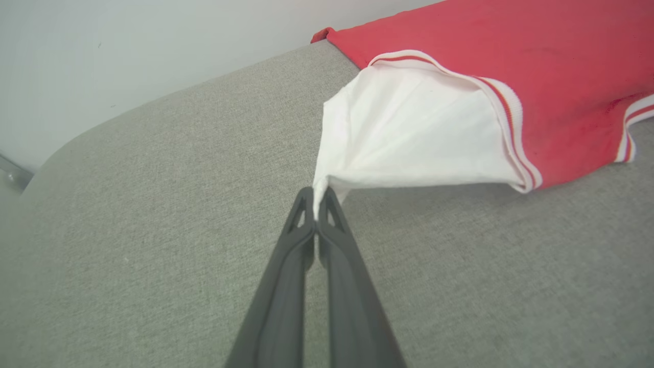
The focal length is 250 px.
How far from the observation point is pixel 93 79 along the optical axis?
454 millimetres

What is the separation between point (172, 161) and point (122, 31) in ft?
1.212

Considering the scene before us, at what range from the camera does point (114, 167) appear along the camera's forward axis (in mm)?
250

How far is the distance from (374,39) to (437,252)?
275mm

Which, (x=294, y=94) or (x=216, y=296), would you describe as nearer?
(x=216, y=296)

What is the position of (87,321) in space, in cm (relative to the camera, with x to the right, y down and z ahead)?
(-15.5, 9.5, 15.3)

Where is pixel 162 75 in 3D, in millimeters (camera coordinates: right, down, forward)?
(-325, -202, 488)

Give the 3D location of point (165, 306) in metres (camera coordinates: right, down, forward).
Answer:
(-0.098, 0.079, 0.149)

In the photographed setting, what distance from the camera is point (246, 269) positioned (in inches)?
6.02

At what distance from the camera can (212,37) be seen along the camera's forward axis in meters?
0.467

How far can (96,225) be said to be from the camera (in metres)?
0.204

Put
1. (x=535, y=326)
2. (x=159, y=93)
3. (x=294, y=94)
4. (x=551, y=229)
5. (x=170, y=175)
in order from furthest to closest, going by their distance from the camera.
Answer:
(x=159, y=93) > (x=294, y=94) > (x=170, y=175) > (x=551, y=229) > (x=535, y=326)

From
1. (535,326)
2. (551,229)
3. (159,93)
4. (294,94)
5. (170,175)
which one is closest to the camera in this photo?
(535,326)

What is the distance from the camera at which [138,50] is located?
0.446 metres

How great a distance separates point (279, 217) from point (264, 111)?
12.8cm

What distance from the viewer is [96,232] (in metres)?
0.198

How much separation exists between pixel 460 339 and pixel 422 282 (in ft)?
0.098

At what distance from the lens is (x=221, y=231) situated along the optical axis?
17.2cm

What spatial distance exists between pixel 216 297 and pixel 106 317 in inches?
3.09

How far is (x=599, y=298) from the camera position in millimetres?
116

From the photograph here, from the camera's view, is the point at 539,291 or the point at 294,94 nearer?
the point at 539,291

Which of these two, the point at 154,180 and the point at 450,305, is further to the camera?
the point at 154,180

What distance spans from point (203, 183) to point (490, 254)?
0.206 metres
